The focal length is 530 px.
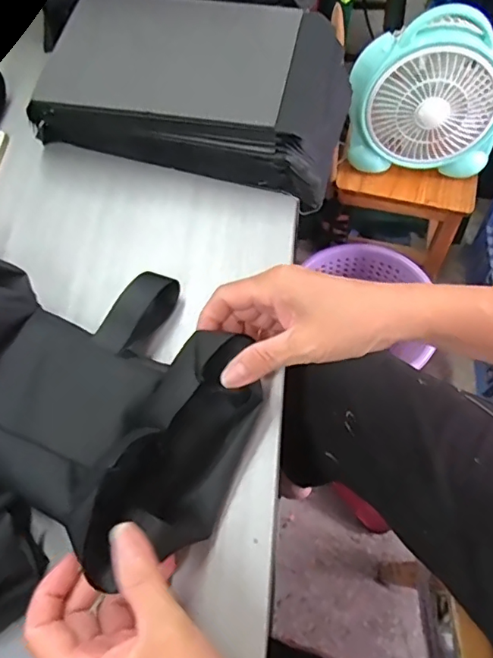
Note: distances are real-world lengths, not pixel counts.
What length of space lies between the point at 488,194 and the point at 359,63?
0.664 m

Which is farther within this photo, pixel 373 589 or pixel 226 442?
pixel 373 589

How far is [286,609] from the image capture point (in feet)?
3.284

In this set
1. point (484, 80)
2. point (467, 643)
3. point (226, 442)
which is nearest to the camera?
point (226, 442)

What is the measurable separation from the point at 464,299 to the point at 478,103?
0.558 metres

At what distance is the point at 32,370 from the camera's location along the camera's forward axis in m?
0.378

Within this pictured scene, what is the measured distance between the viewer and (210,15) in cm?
49.7

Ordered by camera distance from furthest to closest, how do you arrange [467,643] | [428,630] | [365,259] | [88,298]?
1. [365,259]
2. [428,630]
3. [467,643]
4. [88,298]

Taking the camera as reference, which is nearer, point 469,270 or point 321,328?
point 321,328

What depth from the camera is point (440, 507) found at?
0.444 m

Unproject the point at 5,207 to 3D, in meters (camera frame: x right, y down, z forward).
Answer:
(-0.225, -0.113, 0.496)

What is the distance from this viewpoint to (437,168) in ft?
2.744

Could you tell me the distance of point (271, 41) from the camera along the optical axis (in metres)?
0.478

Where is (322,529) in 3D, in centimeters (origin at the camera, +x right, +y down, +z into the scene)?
(14.9, 39.1, 104.6)

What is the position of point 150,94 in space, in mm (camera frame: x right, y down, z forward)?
(-92, -224, 503)

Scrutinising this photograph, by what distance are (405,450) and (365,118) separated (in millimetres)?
533

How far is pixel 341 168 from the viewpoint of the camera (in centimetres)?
86.6

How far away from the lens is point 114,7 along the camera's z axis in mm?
510

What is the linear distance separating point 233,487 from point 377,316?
160 mm

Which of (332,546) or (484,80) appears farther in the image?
(332,546)

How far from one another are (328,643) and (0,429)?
0.852 metres

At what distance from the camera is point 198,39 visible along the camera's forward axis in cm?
49.6

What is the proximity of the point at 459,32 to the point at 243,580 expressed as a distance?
693 millimetres
